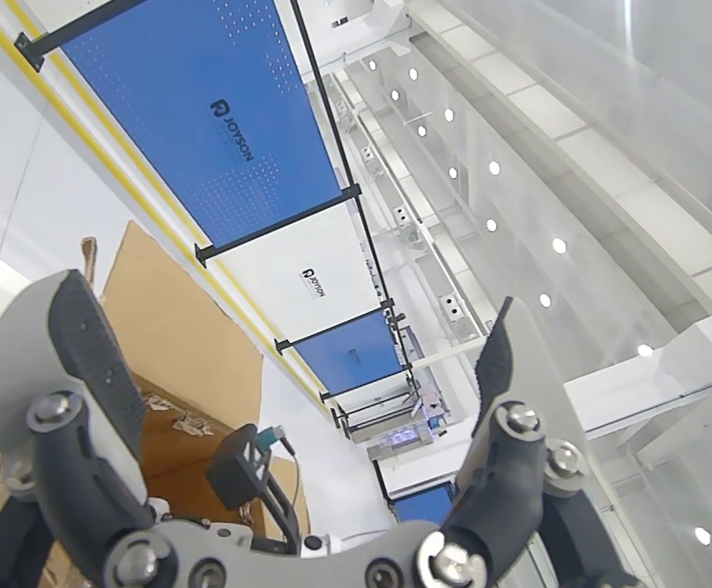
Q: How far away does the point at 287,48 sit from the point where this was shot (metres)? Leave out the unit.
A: 1.9
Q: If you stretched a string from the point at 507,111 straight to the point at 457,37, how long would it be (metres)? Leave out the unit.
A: 1.8
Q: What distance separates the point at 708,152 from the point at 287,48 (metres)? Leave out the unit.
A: 6.4
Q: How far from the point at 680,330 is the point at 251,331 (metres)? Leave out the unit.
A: 6.1
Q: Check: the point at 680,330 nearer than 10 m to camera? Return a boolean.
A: true
